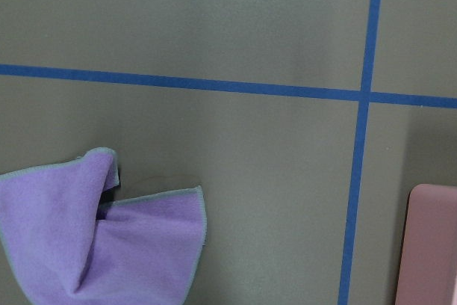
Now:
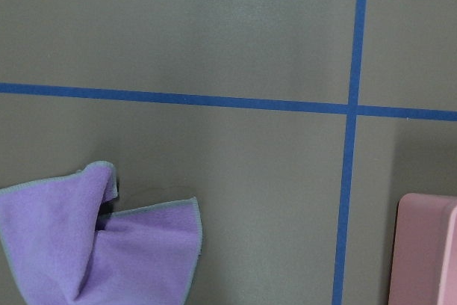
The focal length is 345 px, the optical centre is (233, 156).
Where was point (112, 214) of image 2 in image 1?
[113, 202]
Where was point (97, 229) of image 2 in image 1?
[98, 218]
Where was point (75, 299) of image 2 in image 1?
[75, 291]
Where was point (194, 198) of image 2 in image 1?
[199, 187]
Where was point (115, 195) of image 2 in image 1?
[116, 183]
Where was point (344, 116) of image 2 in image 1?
[356, 103]
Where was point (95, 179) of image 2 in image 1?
[96, 166]
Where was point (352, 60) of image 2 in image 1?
[365, 44]
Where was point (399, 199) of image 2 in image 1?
[411, 190]
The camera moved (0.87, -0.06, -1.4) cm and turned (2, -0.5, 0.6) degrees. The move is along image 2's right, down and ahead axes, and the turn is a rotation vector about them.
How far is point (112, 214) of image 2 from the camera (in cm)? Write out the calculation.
In image 1: (113, 202)
Lens distortion: small
Without the rotation = (113, 202) rotated by (-2, 0.5, -0.6) degrees = (116, 215)
Shift in x = 116 - 112 = 4 px, too small to triangulate
Depth ≈ 34.2 cm
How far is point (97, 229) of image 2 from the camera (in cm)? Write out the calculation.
In image 1: (98, 218)
Lens distortion: small
Without the rotation = (98, 218) rotated by (-2, 0.5, -0.6) degrees = (101, 232)
Shift in x = 101 - 97 = 4 px, too small to triangulate
Depth ≈ 33.1 cm
